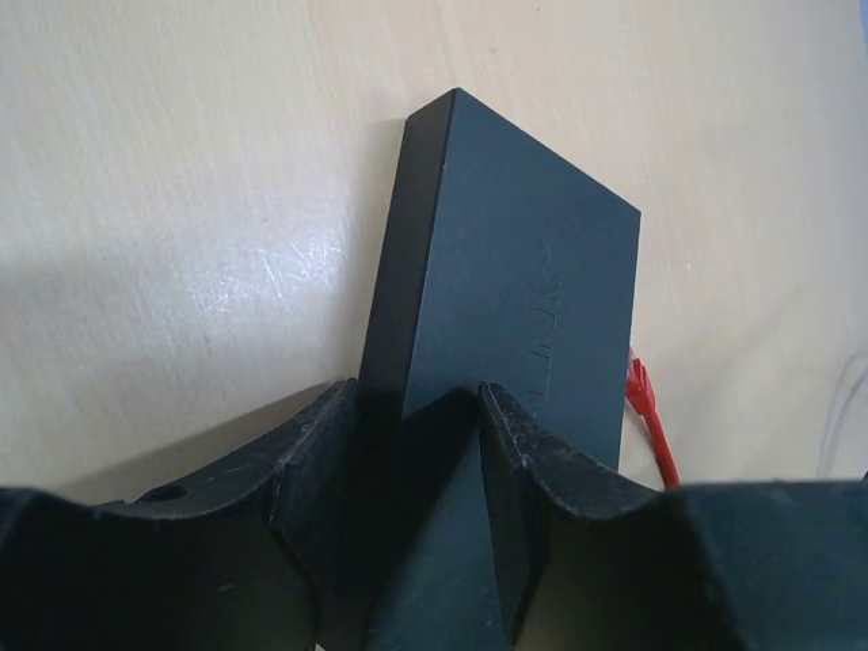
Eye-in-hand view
Operator: How far ahead along the tool axis is the black switch @ (516, 312) from the TCP? Answer in centimetres. Number only.
Robot: 2.3
Operator: What's the lateral misalignment of the black switch @ (516, 312) relative to the jaws? Answer in centimetres.
Robot: 2.9 to the right
